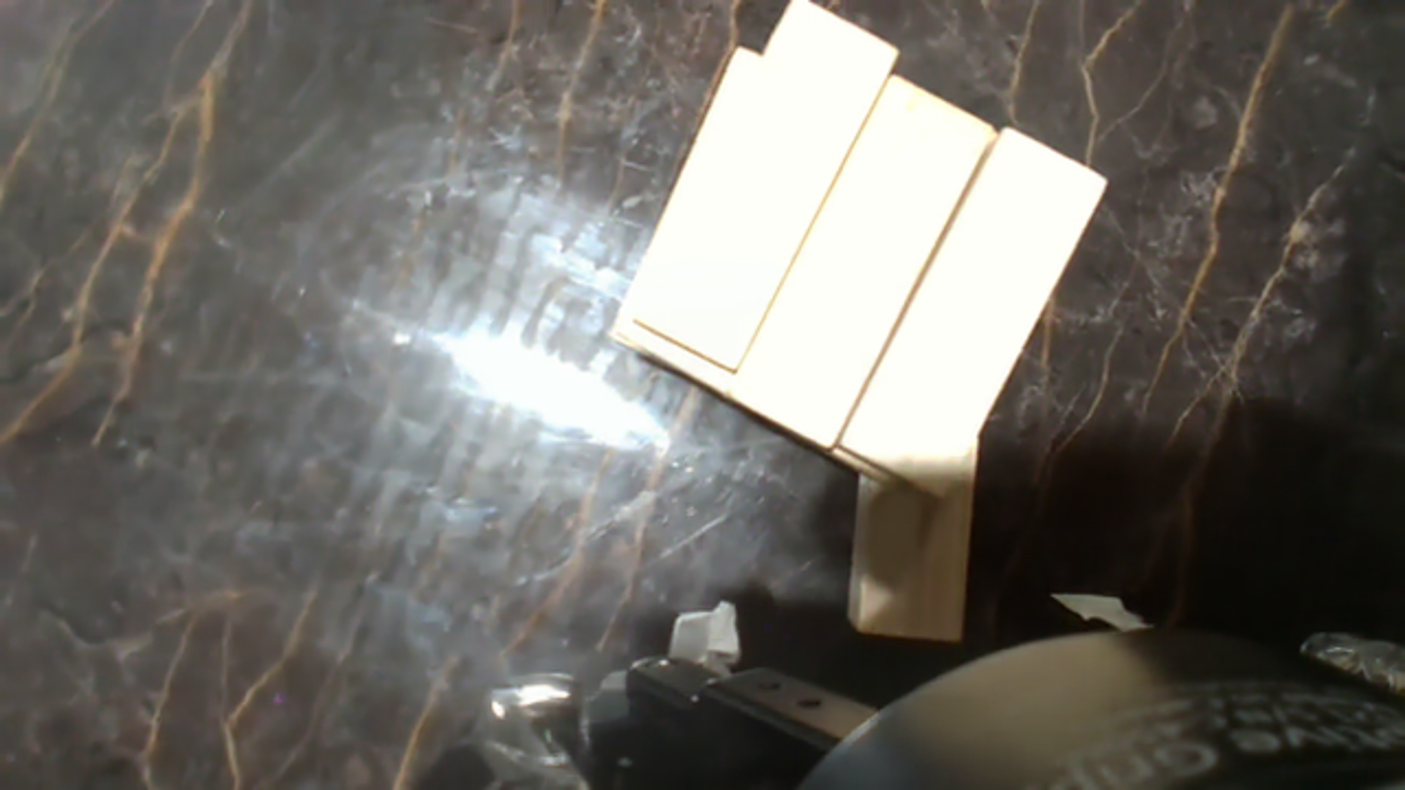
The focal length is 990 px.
The physical width of the pale block located at (918, 150) comes out to 2.5 centimeters.
Based on the photo, the length of the pale block located at (918, 150) is estimated at 7.6 centimeters.
